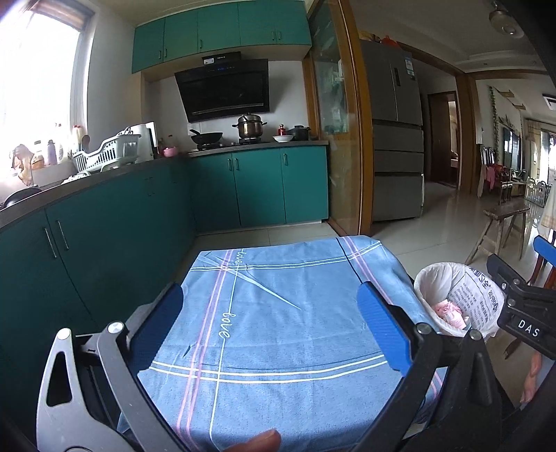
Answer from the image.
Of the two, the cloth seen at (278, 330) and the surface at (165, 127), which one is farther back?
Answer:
The surface at (165, 127).
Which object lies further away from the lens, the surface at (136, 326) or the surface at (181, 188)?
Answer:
The surface at (181, 188).
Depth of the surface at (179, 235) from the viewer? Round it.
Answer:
About 1.5 metres.
